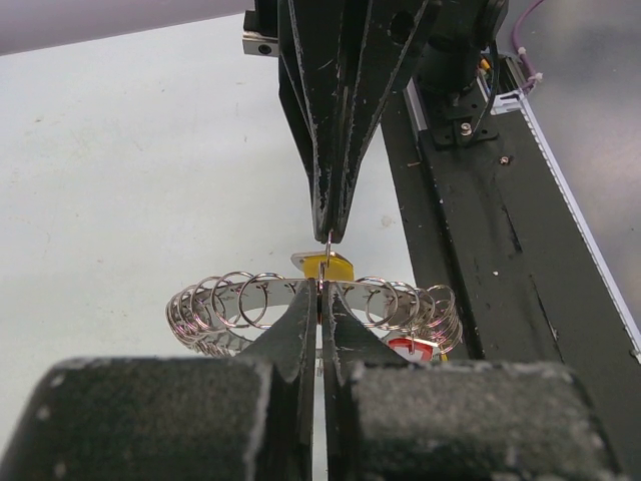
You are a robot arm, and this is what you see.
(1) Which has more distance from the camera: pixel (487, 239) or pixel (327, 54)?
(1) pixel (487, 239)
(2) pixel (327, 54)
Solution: (1) pixel (487, 239)
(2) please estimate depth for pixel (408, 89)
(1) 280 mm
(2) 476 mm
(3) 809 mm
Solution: (2) 476 mm
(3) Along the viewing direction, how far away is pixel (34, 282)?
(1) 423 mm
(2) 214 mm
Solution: (1) 423 mm
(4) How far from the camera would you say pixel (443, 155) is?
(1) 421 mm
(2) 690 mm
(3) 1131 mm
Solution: (1) 421 mm
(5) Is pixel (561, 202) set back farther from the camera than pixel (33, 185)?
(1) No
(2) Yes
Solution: (1) No
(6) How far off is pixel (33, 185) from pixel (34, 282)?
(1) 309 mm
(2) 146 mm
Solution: (2) 146 mm
